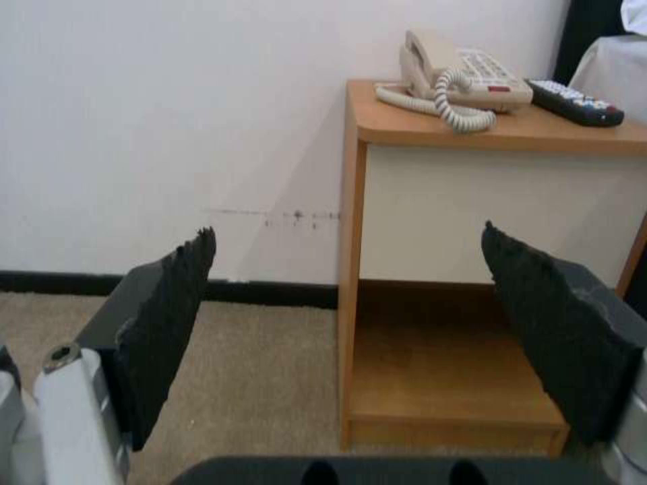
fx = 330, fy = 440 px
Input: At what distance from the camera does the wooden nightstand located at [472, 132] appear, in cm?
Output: Somewhere near 39.9 centimeters.
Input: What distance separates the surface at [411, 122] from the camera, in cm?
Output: Looks like 42.5 centimeters.
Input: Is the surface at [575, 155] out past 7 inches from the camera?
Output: yep
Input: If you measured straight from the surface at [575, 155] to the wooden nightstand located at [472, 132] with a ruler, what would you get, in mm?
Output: I'd say 139 millimeters.
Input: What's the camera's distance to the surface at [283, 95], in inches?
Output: I'd say 27.8 inches.
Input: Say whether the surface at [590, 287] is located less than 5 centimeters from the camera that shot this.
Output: nope
